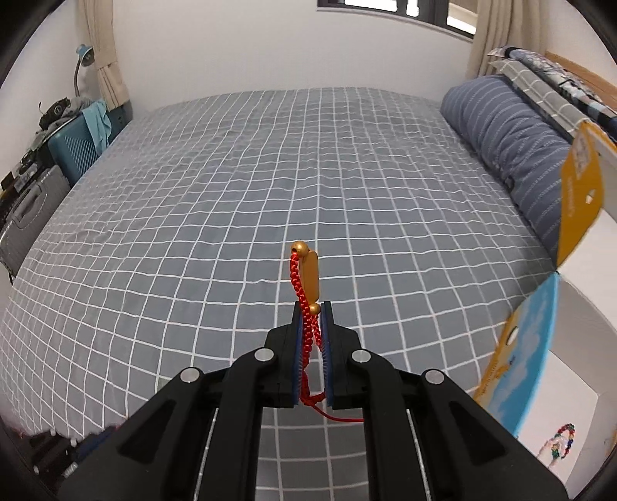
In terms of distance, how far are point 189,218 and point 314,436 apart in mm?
400

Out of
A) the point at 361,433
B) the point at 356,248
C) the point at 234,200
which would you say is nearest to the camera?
the point at 361,433

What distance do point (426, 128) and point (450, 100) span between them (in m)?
0.176

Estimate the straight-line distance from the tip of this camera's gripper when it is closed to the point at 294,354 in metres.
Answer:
0.053

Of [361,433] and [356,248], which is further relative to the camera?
[356,248]

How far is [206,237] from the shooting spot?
0.364 meters

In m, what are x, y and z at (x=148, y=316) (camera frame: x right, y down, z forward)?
(-0.228, 0.090, 0.257)

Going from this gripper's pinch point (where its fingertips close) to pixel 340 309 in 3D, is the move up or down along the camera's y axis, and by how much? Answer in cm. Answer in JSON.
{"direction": "down", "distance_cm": 3.4}

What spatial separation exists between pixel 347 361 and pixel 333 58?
1055 millimetres

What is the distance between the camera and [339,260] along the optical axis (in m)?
0.333

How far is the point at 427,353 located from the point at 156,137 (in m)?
1.023

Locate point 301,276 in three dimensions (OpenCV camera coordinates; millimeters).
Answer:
(-6, 11, 107)

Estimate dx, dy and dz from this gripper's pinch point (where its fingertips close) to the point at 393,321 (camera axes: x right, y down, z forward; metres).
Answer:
(0.093, 0.048, 0.137)

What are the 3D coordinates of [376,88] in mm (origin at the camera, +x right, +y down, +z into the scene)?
(262, -698, 819)

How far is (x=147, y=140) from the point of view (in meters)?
0.680

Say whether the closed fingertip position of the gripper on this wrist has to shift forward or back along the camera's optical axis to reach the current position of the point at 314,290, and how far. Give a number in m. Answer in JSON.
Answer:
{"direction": "back", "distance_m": 0.019}

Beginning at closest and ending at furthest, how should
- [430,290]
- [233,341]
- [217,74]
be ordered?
[233,341] < [430,290] < [217,74]

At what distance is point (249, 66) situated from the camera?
0.748 meters

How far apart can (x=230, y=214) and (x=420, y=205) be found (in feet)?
1.193

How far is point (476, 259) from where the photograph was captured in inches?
13.07

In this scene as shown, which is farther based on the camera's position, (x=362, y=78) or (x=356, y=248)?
(x=362, y=78)

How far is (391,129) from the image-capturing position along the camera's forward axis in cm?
67.9

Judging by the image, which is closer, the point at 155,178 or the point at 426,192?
the point at 426,192

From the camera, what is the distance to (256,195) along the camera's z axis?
44.3cm

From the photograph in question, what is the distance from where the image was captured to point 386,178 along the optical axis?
49.4 cm

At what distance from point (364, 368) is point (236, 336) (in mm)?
222

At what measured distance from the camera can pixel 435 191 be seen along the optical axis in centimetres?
46.6
